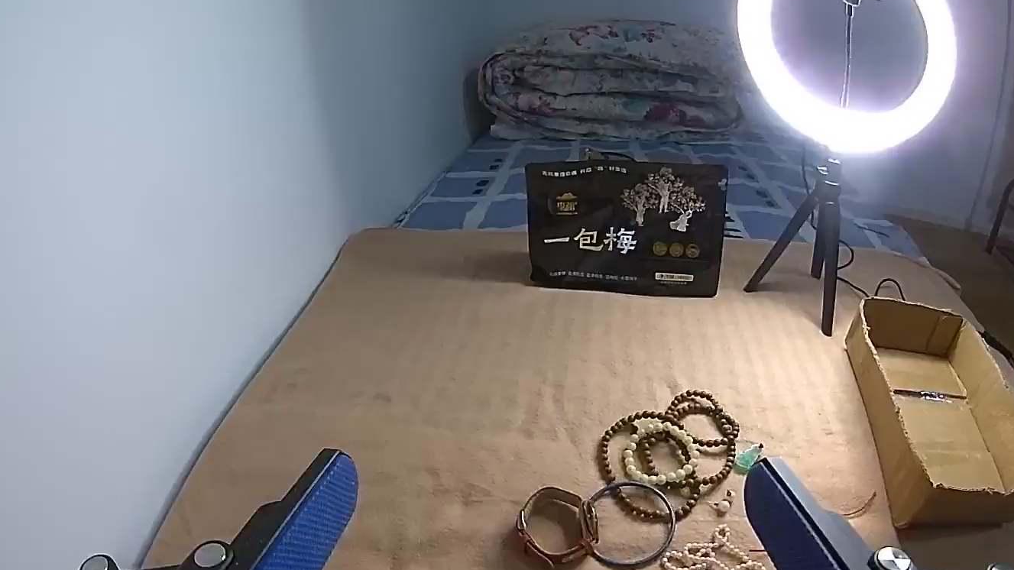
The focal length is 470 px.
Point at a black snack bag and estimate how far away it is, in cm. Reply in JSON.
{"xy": [605, 225], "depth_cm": 55.3}
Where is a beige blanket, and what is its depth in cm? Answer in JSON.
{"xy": [469, 387], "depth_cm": 44.7}
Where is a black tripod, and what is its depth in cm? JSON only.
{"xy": [821, 201], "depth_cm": 47.5}
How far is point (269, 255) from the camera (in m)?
0.50
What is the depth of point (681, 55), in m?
1.01
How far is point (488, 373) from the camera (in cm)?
46.3
